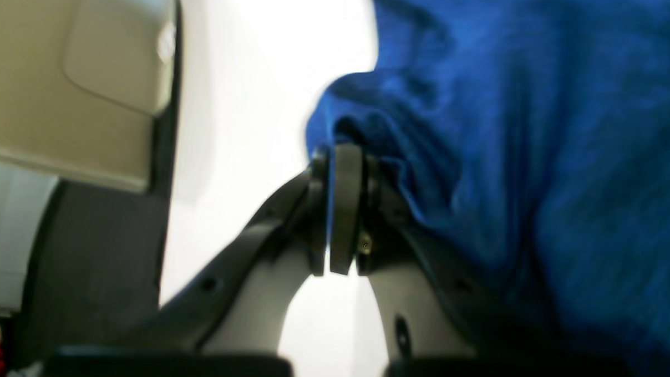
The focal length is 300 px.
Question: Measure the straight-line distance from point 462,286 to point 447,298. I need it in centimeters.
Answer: 0.6 centimeters.

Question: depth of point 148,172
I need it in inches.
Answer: 14.1 inches.

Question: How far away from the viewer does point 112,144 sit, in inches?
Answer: 13.4 inches.

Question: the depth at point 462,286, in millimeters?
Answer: 64 millimeters.

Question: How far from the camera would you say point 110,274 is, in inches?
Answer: 14.6 inches.

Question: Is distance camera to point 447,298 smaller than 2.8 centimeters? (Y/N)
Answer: N.

